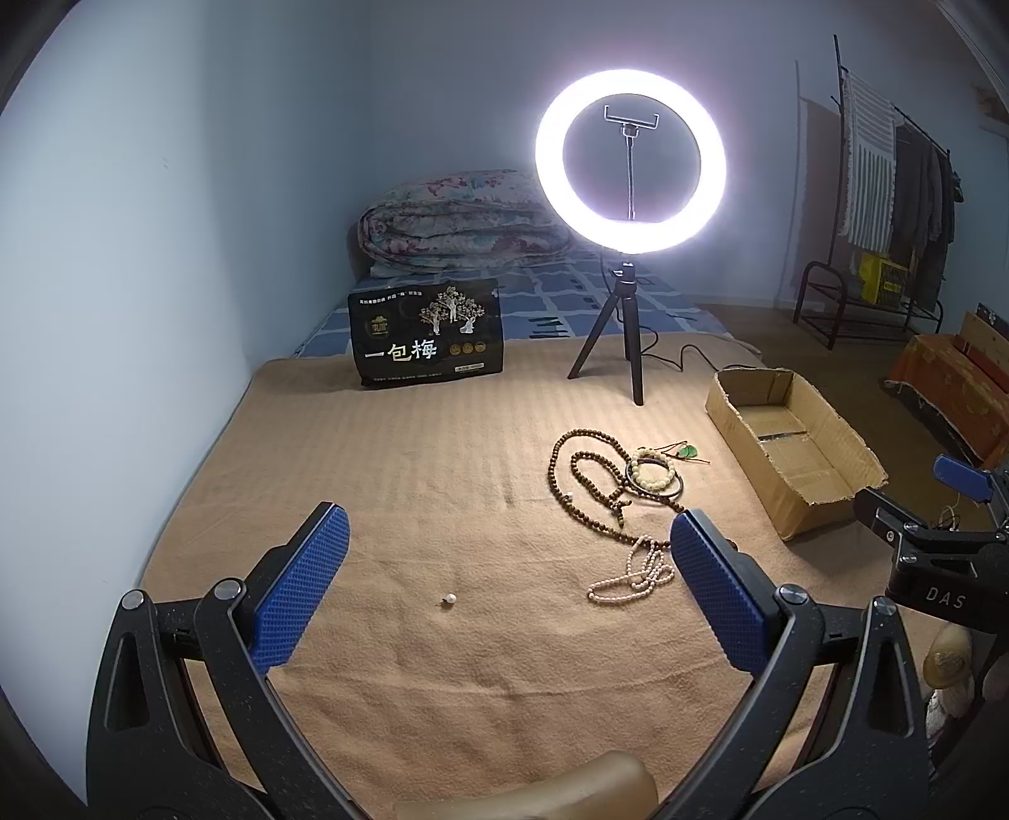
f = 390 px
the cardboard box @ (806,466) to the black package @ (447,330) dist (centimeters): 56.1
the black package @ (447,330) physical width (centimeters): 15.0
